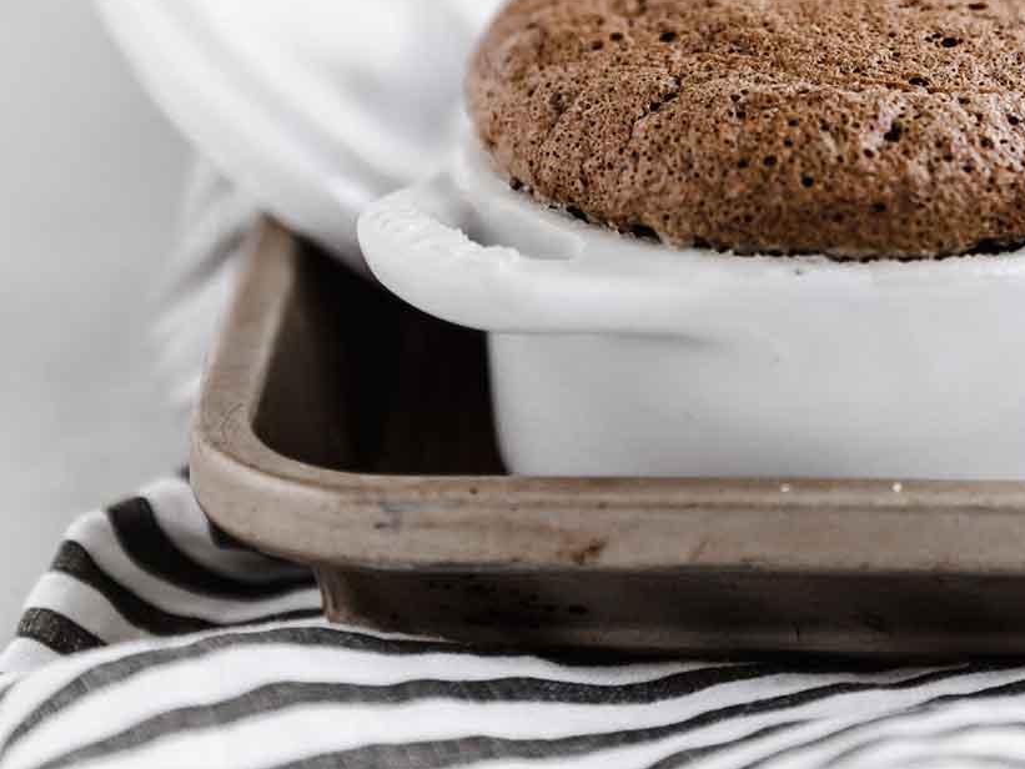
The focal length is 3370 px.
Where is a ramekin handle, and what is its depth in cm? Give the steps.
Location: (501, 275)
Edge pixels: (360, 230), (694, 338)
Size in the image = √((694 - 360)² + (338 - 230)²) = 351 px
Physical size ≈ 4.3 cm
Depth = focal length × physical size / size in the image = 3370 × 4.3 / 351 = 41.3 cm
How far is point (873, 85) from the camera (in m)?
0.426
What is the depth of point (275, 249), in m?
0.479
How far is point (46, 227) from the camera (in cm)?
60.4
